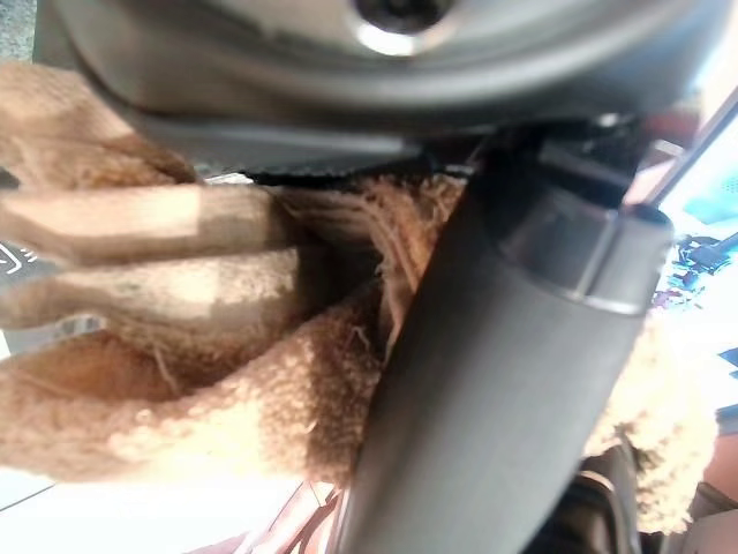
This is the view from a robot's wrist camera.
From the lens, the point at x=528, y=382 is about 0.061 meters away.
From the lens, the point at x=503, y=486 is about 0.067 meters away.
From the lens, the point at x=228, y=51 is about 0.046 meters away.
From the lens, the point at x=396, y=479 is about 0.071 meters away.
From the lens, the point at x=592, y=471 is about 0.095 meters away.
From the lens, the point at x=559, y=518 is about 0.091 meters away.
